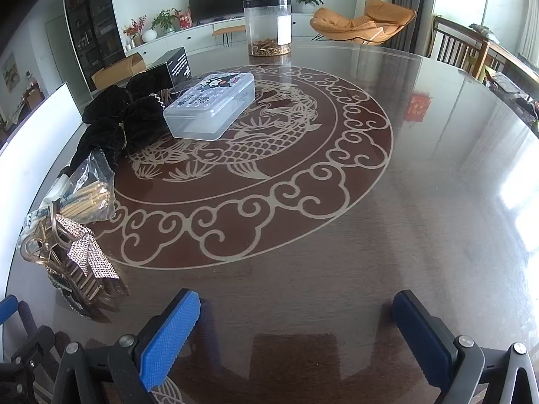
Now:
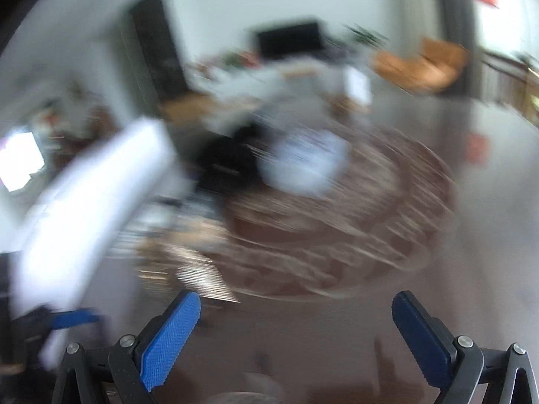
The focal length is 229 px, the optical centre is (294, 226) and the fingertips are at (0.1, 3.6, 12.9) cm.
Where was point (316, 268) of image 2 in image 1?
[217, 226]
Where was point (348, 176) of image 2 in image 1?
[265, 119]
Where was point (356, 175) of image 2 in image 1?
[275, 118]
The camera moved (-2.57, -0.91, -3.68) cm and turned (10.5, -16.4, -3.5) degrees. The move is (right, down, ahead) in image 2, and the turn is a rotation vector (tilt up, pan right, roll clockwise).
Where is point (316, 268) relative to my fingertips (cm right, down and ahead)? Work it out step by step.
In image 1: (217, 226)
Lens distortion: small
Corrected for the turn = (217, 226) rotated by (-10.5, 16.4, 3.5) degrees = (284, 265)
Parallax in x = 284 - 316 = -32 px
Pixels from centre = 284 - 294 = -10 px
Depth = (focal length * move right - pixels from centre * move ahead) / parallax = (229 * (-2.57) - (-10) * (-3.68)) / (-32) = (-588.53 - 36.8) / (-32) = -625.33 / (-32) = 19.5 cm
Right of the camera = (x - centre x) * depth / focal length = (316 - 294) * 19.5 / 229 = 1.9 cm
Down from the camera = (y - centre y) * depth / focal length = (268 - 226) * 19.5 / 229 = 3.6 cm
Offset = (right, down, depth) - fingertips = (1.9, 3.6, 19.5) - (0.1, 3.6, 12.9) = (1.8, 0.0, 6.6) cm
Between the fingers? no
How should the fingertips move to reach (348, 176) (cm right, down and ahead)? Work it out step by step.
In image 1: (265, 119)
Lens distortion: too large to triangulate
Estimated depth ~ 26.9 cm
Right of the camera ~ 6.6 cm
Down from the camera ~ -6.0 cm
Offset = (right, down, depth) - fingertips = (6.6, -6.0, 26.9) - (0.1, 3.6, 12.9) = (6.5, -9.6, 14.0) cm
Between the fingers? no
